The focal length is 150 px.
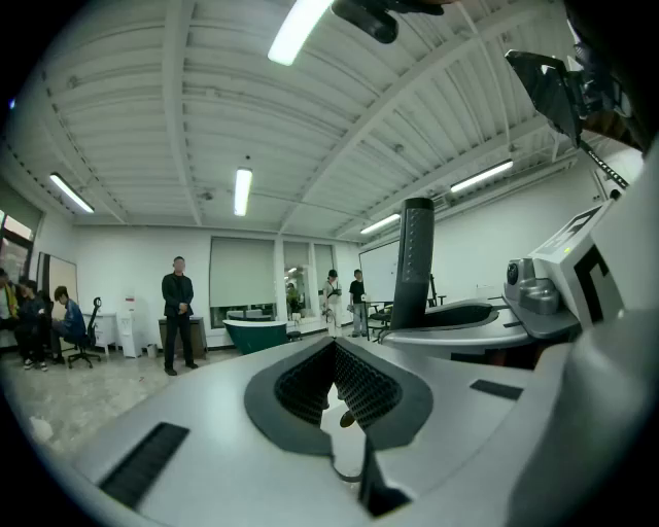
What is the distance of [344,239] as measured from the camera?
4794 millimetres

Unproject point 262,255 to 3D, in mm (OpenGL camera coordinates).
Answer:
(-1688, 146, -3605)

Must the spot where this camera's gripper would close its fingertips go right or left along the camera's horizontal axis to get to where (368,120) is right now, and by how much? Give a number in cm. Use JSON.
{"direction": "right", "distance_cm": 35.9}

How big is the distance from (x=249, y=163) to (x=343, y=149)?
1240 millimetres

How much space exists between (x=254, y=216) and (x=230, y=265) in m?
1.219

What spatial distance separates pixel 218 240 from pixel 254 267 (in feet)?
3.426

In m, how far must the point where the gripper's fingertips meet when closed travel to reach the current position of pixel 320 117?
1.954

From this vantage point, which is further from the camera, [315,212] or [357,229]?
[357,229]

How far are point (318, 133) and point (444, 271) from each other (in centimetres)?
391.1

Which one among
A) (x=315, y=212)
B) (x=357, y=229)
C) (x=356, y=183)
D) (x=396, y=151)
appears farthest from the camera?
(x=357, y=229)

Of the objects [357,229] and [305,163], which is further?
[357,229]

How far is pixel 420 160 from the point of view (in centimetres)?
194.5

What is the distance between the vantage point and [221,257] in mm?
3057

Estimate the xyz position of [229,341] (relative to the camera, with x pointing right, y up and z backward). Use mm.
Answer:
(-2154, -1679, -2727)

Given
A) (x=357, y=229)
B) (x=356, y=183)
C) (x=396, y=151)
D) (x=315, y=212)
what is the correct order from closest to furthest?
(x=396, y=151) → (x=356, y=183) → (x=315, y=212) → (x=357, y=229)

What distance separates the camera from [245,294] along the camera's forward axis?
10.546ft

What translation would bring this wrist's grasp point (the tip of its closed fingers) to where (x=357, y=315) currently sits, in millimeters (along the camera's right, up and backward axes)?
(558, -1100, -3095)

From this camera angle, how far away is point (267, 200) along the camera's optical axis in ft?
8.690

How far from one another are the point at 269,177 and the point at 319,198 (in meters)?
1.032

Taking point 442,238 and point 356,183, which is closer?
point 356,183

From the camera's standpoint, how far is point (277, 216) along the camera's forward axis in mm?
3337

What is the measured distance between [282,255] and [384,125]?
11.103 feet

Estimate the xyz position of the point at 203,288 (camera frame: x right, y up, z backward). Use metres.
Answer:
(-2.666, -0.563, -2.687)

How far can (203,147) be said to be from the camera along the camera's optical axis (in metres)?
1.277

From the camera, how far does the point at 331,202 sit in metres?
3.016

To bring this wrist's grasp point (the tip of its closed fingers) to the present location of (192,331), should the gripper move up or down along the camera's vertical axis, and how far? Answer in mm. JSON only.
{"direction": "down", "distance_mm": 1141}

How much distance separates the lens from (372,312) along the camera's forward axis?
3830 millimetres
